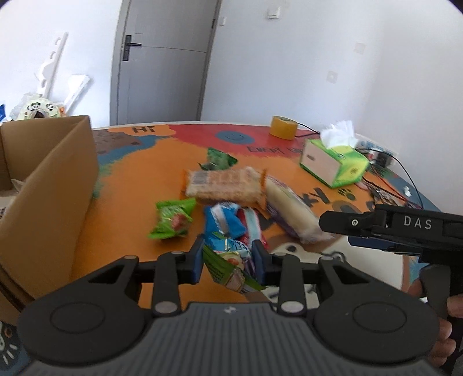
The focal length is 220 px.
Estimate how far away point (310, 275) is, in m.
0.09
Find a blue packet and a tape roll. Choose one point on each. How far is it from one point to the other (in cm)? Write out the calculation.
Blue packet: pixel (224, 221), depth ~ 20.8 cm
Tape roll: pixel (283, 127), depth ~ 56.8 cm
Offset in the image plane ~ 26.2 cm
Depth offset = 56.8 - 20.8 = 36.0 cm
Total distance = sqrt(offset in the image plane**2 + depth offset**2) = sqrt(26.2**2 + 36.0**2) = 44.5 cm
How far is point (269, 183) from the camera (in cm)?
26.6
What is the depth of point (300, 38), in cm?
85.4
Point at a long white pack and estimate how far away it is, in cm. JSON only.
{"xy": [292, 214], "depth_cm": 23.6}
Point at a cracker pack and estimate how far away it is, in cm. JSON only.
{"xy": [224, 185], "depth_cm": 23.6}
